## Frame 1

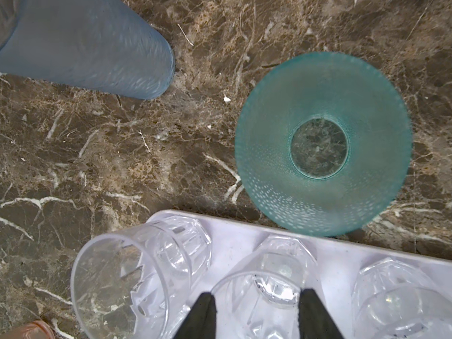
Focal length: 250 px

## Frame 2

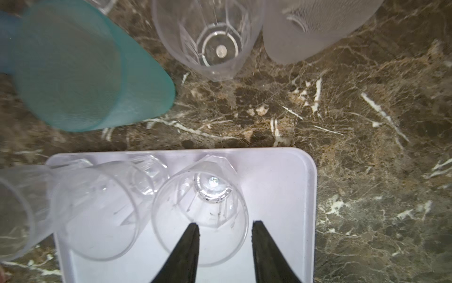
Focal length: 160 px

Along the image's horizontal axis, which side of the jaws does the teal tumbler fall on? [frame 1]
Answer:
right
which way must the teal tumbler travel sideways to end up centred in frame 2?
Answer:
right
